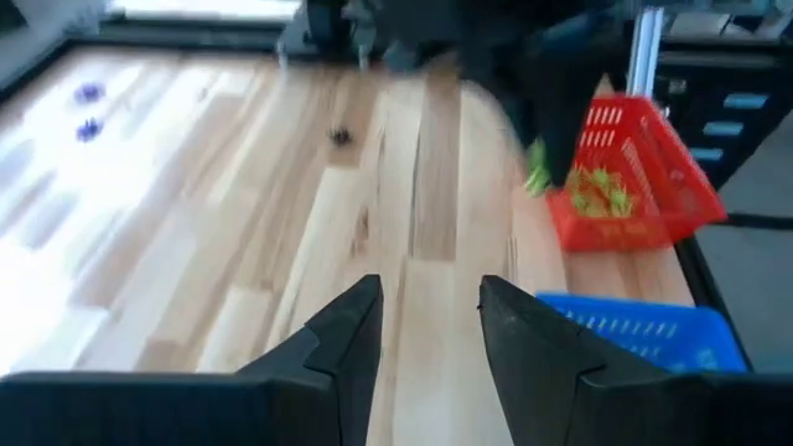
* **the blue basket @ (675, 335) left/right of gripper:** right
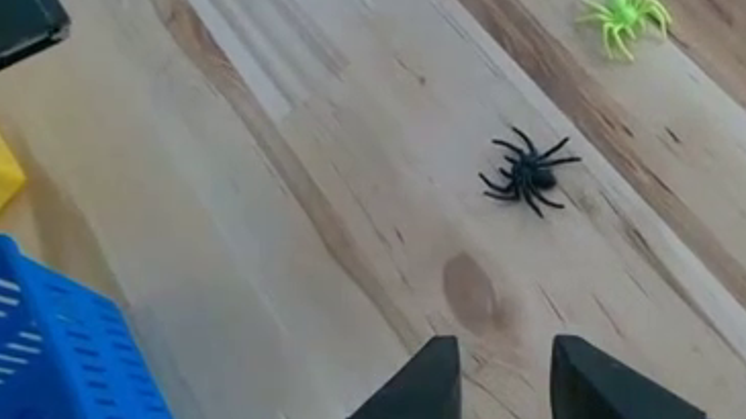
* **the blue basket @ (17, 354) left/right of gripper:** left
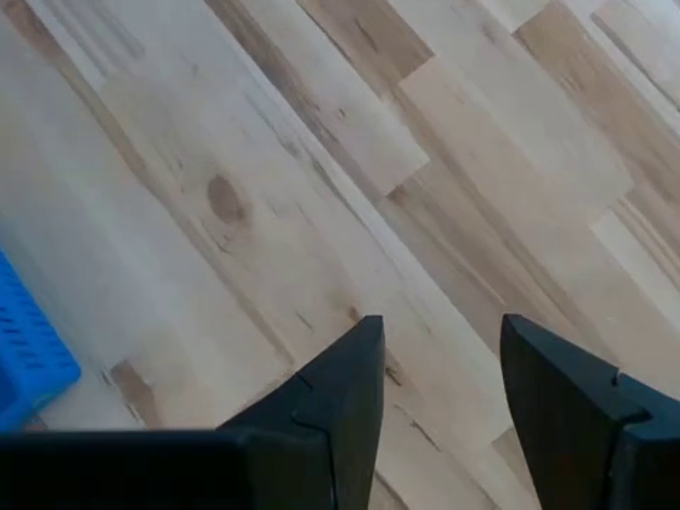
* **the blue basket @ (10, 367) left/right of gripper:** left
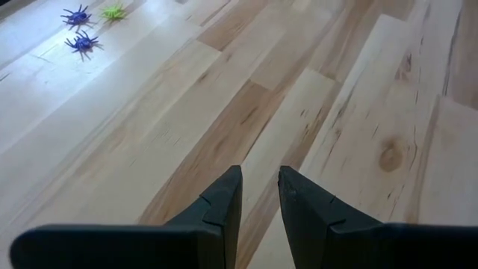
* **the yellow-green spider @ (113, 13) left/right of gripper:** left
